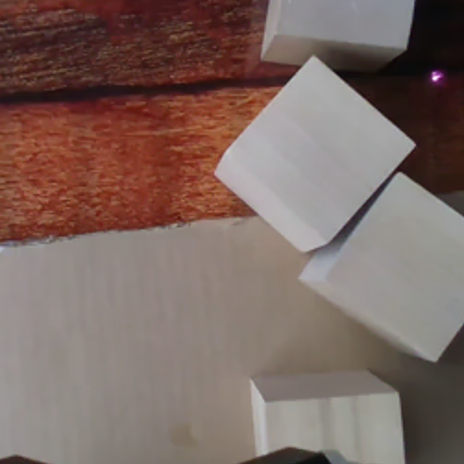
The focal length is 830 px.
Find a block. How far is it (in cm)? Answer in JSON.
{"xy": [407, 270], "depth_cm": 36.2}
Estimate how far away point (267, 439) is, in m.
0.361
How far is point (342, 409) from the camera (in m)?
0.360
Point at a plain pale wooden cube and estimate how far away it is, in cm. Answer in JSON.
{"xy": [320, 148], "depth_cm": 36.5}
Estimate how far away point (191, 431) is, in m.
0.419
